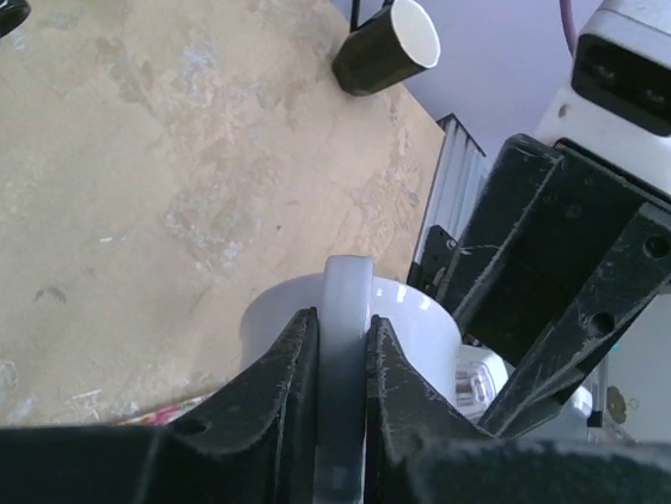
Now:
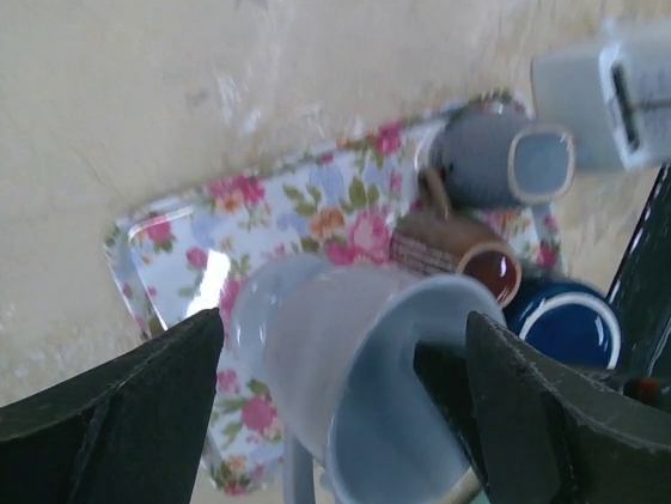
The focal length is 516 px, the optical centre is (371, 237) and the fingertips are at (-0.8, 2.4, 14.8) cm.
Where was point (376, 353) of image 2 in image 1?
out of view
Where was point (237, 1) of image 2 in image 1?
[38, 295]
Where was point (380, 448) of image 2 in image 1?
out of view
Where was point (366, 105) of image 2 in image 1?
[142, 394]
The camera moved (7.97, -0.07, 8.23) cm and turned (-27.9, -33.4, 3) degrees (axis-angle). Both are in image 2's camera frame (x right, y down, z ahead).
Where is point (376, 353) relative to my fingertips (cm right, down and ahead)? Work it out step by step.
In image 1: out of view, so can't triangulate
Estimated depth ≈ 21.4 cm
Right of the camera = (x - centre x) * depth / focal length = (376 - 371) * 21.4 / 516 = 0.2 cm
Down from the camera = (y - centre y) * depth / focal length = (353 - 237) * 21.4 / 516 = 4.8 cm
From the fingertips = (right, down, depth) - fingertips = (0.2, 4.8, 21.4) - (-0.8, 2.4, 14.8) = (1.0, 2.4, 6.6) cm
Between the fingers? no
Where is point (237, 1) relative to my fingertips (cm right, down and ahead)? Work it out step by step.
In image 1: (38, 295)
Lens distortion: small
Without the rotation = (38, 295) rotated by (27.9, 33.4, -3) degrees = (369, 47)
Parallax in x = 369 - 237 = 132 px
Pixels from centre = 369 - 371 = -2 px
Depth = (focal length * move right - pixels from centre * move ahead) / parallax = (516 * 7.97 - (-2) * 8.23) / 132 = (4112.52 - (-16.46)) / 132 = 4128.98 / 132 = 31.3 cm
Right of the camera = (x - centre x) * depth / focal length = (237 - 371) * 31.3 / 516 = -8.1 cm
Down from the camera = (y - centre y) * depth / focal length = (1 - 237) * 31.3 / 516 = -14.3 cm
From the fingertips = (right, down, depth) - fingertips = (-8.1, -14.3, 31.3) - (-0.8, 2.4, 14.8) = (-7.3, -16.7, 16.5) cm
Between the fingers? no
